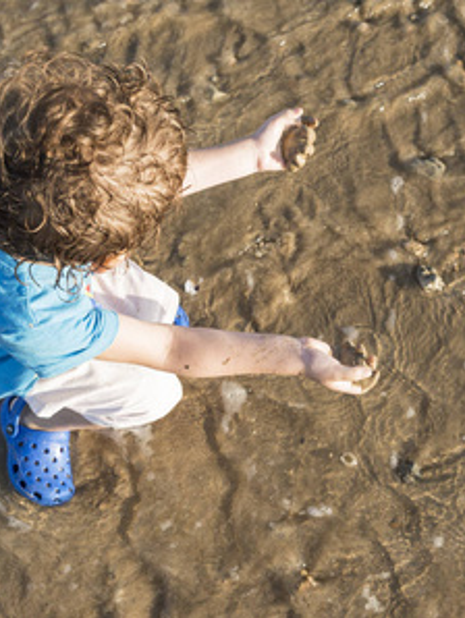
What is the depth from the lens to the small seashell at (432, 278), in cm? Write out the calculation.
Edges: (416, 278), (443, 278)
Physical size parallel to the image plane ≈ 11.7 cm
Apparent size = 443 − 416 = 27 px
Focal length ≈ 730 px
Distance from the camera = focal length × physical size / apparent size = 730 × 11.7 / 27 = 316.3 cm
